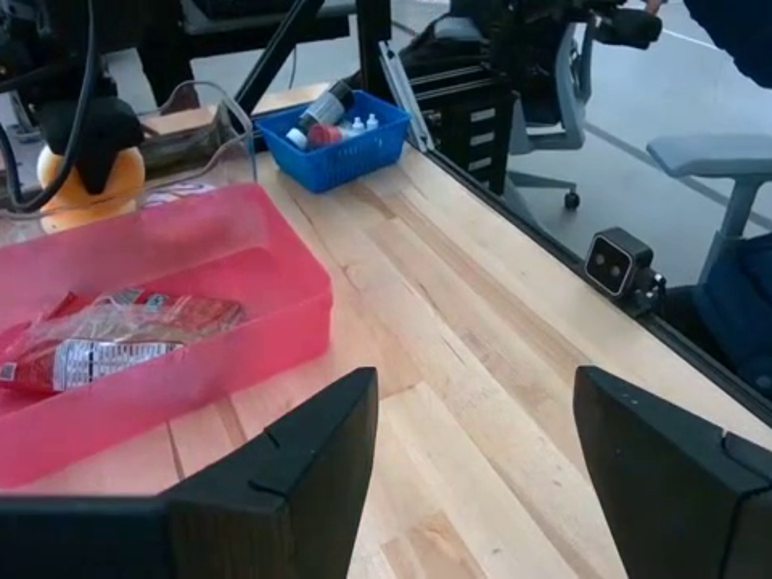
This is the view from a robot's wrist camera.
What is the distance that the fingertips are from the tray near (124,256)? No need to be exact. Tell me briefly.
About 44 centimeters from the tray near (124,256).
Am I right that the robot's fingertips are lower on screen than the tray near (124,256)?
Yes.
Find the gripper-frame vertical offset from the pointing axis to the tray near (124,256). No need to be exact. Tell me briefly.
Move the gripper 7 centimeters down.
